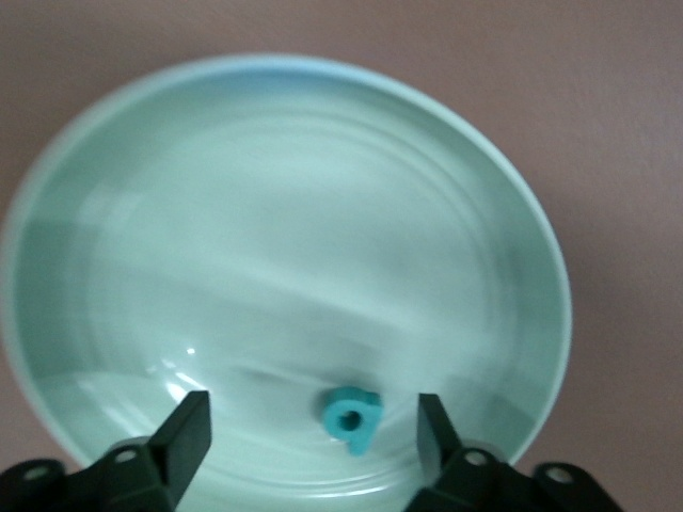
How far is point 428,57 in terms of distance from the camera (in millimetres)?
135

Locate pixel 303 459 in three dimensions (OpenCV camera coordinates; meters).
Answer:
(-0.019, 0.094, 0.191)

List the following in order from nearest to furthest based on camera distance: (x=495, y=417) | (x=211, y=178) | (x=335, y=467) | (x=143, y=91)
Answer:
(x=143, y=91)
(x=211, y=178)
(x=495, y=417)
(x=335, y=467)

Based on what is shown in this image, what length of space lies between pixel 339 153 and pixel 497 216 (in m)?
0.056

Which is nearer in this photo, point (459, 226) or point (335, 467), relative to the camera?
point (459, 226)

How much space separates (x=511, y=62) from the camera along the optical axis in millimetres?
134

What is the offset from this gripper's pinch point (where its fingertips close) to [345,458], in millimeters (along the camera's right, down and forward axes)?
(11, 33, 25)

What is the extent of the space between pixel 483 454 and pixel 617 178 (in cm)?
10.8

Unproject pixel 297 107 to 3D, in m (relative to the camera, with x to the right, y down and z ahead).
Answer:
(-0.015, -0.047, 0.129)

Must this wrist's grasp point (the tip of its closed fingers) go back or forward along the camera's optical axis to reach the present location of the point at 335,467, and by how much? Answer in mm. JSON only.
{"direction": "forward", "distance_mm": 27}

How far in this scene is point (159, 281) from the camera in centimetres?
16.0

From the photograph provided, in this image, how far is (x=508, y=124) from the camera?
141 millimetres

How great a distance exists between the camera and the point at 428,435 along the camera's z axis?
130mm

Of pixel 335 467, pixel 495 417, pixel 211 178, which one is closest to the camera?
pixel 211 178

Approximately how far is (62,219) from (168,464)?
88mm

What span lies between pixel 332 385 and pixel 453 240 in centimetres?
8.1

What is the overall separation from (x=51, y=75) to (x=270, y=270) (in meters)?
0.101

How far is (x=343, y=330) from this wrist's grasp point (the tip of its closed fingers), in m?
0.032

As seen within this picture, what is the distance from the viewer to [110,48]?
137 millimetres

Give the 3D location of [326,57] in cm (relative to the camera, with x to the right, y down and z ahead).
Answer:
(-0.6, -6.6, 13.6)

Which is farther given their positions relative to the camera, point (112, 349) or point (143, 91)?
point (112, 349)

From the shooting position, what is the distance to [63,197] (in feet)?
0.439

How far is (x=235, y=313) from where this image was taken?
0.543 ft

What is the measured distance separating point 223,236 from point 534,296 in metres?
0.114

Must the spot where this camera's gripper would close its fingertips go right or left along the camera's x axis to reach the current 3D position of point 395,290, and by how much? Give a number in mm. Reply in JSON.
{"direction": "right", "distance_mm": 31}

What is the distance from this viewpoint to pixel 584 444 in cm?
19.0

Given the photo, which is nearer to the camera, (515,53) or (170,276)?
(515,53)
